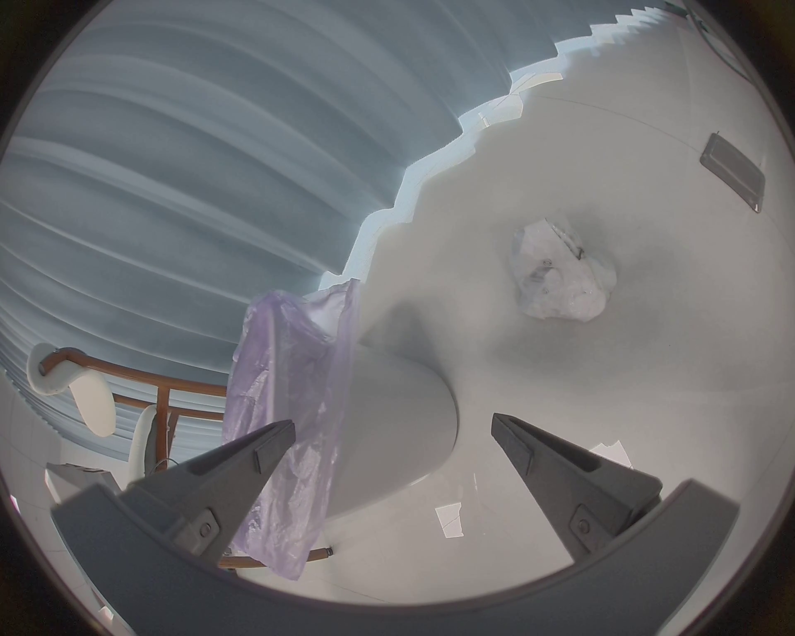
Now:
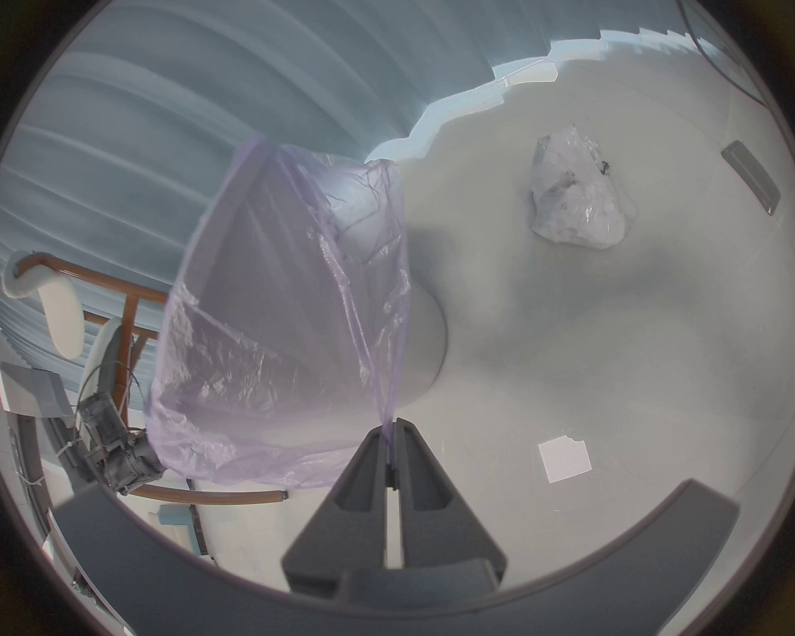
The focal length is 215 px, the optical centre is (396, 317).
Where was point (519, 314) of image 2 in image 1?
[515, 390]
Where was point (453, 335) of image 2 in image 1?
[461, 411]
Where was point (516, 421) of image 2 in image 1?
[520, 482]
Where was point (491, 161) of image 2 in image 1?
[474, 231]
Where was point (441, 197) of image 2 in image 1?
[433, 273]
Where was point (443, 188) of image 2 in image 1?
[434, 264]
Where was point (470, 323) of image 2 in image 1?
[474, 399]
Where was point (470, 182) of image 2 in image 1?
[458, 256]
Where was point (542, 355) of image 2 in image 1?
[537, 425]
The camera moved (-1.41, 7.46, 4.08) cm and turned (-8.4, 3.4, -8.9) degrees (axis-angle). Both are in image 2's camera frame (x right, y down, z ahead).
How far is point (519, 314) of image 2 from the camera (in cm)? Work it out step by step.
Match in image 1: (515, 390)
Lens distortion: too large to triangulate
Estimated depth ≈ 20.8 cm
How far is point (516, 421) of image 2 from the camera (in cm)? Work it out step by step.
Match in image 1: (520, 482)
Lens distortion: too large to triangulate
Estimated depth ≈ 17.5 cm
